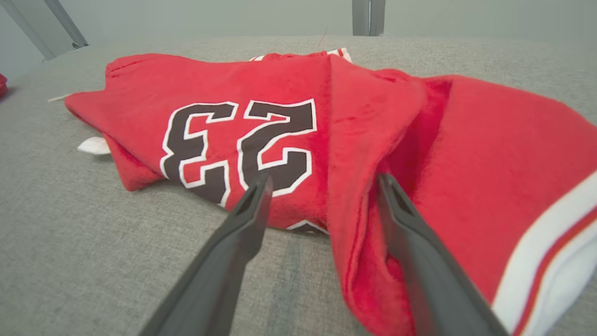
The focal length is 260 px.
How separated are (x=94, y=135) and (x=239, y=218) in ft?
0.69

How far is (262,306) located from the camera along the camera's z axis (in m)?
0.12

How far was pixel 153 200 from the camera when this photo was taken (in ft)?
0.54

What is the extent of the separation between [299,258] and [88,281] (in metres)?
0.11

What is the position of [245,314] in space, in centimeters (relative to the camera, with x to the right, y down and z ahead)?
(-2.3, 6.5, 11.7)

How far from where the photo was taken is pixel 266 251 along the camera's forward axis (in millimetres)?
133

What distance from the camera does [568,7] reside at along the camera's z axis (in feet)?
1.26

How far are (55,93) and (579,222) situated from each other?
455mm

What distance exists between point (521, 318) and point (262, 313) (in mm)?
95

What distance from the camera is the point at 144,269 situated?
138 mm

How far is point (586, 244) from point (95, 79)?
1.400 ft

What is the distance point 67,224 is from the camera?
0.17 meters

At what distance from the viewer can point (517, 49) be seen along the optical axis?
0.710 feet

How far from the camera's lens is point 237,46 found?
0.30 metres

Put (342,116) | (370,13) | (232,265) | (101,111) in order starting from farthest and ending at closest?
(370,13), (101,111), (342,116), (232,265)

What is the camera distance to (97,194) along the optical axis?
177mm

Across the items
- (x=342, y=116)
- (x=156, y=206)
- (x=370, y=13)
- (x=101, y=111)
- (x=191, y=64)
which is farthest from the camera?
(x=370, y=13)

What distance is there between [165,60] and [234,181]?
0.627ft

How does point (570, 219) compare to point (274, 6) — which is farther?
point (274, 6)

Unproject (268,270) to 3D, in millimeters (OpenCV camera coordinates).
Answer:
(-14, 49, 127)

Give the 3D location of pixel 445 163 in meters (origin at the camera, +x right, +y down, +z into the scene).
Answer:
(0.061, -0.002, 0.104)

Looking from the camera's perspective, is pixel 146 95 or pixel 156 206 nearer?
pixel 156 206

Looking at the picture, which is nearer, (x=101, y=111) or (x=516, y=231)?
(x=516, y=231)
